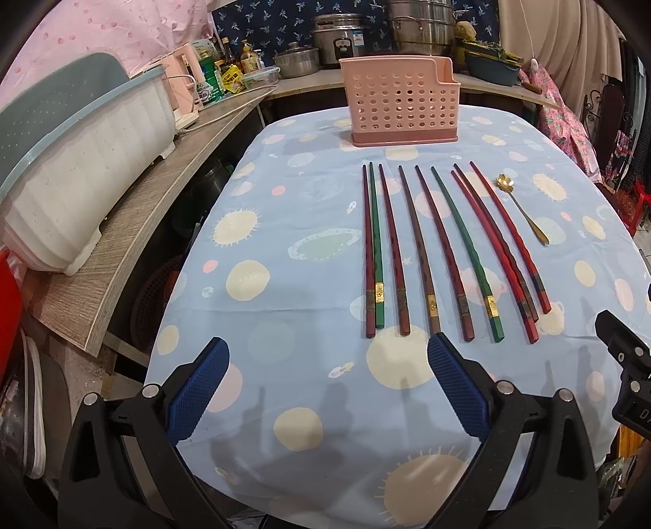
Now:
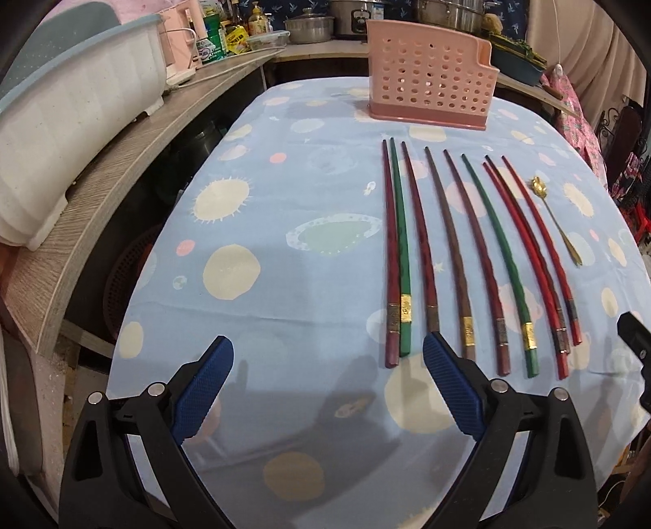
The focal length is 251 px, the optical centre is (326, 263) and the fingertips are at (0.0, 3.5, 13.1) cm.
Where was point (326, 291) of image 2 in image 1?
[319, 287]
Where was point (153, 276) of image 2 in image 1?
[185, 289]
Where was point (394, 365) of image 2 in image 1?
[372, 335]
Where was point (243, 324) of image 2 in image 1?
[259, 316]
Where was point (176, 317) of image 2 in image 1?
[206, 317]
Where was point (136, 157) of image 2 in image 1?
[162, 195]
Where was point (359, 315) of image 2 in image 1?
[345, 301]
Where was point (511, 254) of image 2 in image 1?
[472, 244]
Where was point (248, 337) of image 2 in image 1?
[263, 325]
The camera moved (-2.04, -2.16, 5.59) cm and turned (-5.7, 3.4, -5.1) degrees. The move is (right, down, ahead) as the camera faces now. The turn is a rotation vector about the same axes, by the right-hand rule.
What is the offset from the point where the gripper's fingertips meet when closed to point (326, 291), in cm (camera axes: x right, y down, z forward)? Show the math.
Same point in image 1: (319, 287)
Lens distortion: small
With the camera's turn undone = (319, 287) rotated by (5.7, -3.4, 5.1) degrees = (303, 261)
Parallax in y = 261 − 291 = -30 px
Pixels from centre = 261 − 263 = -2 px
Depth = (focal length × move down − pixels from centre × move ahead) / parallax = (251 × (-2.16) − (-2) × 5.59) / (-30) = (-542.16 − (-11.18)) / (-30) = -530.98 / (-30) = 17.7 cm
Right of the camera = (x − centre x) × depth / focal length = (326 − 326) × 17.7 / 251 = 0.0 cm
Down from the camera = (y − centre y) × depth / focal length = (291 − 263) × 17.7 / 251 = 2.0 cm
Offset = (right, down, depth) − fingertips = (0.0, 2.0, 17.7) − (0.0, 3.5, 13.1) = (0.0, -1.5, 4.6) cm
Would the fingertips close on that exact spot? no
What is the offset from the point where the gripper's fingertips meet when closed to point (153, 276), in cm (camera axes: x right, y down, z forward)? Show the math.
Same point in image 1: (185, 289)
Lens distortion: large, but it mostly cancels out here
With the camera's turn undone = (185, 289) rotated by (5.7, -3.4, 5.1) degrees = (164, 251)
Parallax in y = 251 − 276 = -25 px
Pixels from centre = 251 − 263 = -12 px
Depth = (focal length × move down − pixels from centre × move ahead) / parallax = (251 × (-2.16) − (-12) × 5.59) / (-25) = (-542.16 − (-67.08)) / (-25) = -475.08 / (-25) = 19.0 cm
Right of the camera ≈ -15.9 cm
Down from the camera ≈ 1.1 cm
Offset = (right, down, depth) − fingertips = (-15.9, 1.1, 19.0) − (0.0, 3.5, 13.1) = (-15.9, -2.4, 5.9) cm
Would the fingertips close on that exact spot? no
